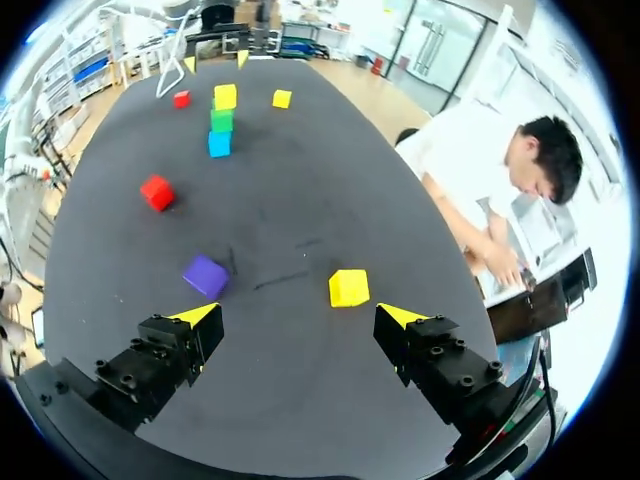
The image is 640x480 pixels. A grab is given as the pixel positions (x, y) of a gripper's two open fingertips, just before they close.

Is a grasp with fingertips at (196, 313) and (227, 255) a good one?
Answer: Yes

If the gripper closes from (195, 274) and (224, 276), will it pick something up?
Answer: No

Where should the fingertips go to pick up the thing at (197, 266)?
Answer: [[197, 305], [222, 260]]

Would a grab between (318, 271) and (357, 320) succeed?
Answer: Yes

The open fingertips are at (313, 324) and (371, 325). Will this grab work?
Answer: No

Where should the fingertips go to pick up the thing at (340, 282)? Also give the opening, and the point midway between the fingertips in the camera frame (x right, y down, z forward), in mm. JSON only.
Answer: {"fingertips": [[332, 259], [348, 326]], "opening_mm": 74, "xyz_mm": [35, 61, 209]}

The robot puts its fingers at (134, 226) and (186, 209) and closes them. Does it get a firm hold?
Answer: No

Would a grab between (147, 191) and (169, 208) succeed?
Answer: Yes

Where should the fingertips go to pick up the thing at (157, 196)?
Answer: [[136, 205], [185, 190]]

